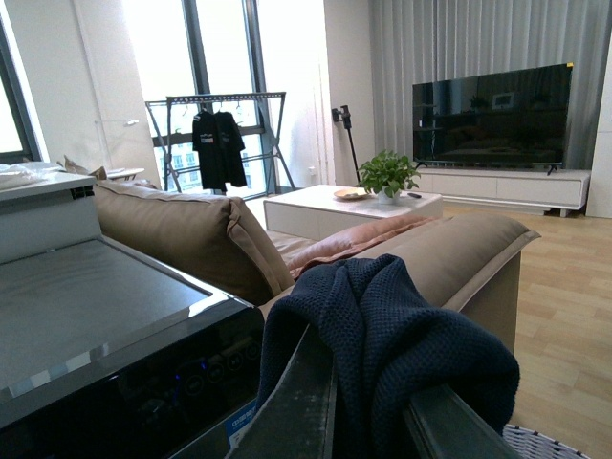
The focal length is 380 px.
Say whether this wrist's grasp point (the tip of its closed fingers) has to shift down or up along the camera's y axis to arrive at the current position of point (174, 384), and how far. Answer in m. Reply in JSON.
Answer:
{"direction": "down", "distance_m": 0.119}

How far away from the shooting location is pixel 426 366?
0.218 feet

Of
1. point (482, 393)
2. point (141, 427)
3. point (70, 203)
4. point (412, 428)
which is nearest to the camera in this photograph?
point (412, 428)

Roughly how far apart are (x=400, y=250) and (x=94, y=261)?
0.623 m

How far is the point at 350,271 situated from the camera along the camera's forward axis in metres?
0.091

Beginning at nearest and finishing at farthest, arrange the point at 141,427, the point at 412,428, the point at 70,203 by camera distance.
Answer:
the point at 412,428, the point at 141,427, the point at 70,203

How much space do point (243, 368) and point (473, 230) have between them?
31.60 inches

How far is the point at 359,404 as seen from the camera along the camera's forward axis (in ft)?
0.214

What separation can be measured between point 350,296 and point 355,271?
0.44 inches

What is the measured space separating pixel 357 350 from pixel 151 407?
326mm

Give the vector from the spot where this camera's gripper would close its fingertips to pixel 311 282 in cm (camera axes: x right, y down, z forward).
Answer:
(-0.9, -0.7, -1.1)

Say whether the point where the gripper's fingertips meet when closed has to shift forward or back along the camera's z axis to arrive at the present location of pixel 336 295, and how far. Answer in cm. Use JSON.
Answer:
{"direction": "back", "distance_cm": 2.2}

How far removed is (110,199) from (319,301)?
1243 mm

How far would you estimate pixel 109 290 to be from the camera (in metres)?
0.503

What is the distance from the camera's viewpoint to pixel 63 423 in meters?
0.287

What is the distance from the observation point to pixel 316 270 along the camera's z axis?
0.319ft

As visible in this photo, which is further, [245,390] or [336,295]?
[245,390]

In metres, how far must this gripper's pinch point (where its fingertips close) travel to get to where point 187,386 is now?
0.305

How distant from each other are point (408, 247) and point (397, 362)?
33.82 inches

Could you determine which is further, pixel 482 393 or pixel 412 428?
pixel 482 393

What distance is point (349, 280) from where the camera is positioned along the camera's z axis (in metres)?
0.088

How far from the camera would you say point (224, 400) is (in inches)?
14.88

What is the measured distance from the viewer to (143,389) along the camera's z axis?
0.328 meters

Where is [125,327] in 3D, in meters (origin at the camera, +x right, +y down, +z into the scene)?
(-0.190, 0.098, 0.401)

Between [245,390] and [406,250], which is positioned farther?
[406,250]

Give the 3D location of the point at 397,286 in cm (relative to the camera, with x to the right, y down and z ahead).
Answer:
(2.0, 1.1, 8.4)

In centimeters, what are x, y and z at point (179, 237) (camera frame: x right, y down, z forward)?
(-28.5, 0.7, 86.0)
